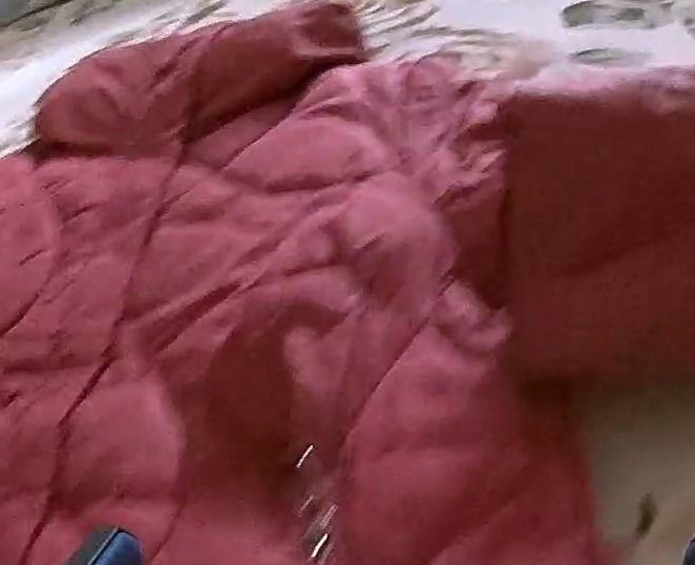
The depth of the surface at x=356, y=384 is 24 centimetres.
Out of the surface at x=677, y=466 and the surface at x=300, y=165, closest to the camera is the surface at x=677, y=466.
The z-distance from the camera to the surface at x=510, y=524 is 18 centimetres.
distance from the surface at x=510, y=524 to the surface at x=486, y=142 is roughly 20 centimetres
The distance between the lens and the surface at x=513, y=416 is 21 centimetres.
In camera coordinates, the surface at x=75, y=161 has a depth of 44 centimetres.
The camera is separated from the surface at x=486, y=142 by 31 centimetres.
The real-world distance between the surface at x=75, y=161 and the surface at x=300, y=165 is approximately 19 centimetres.
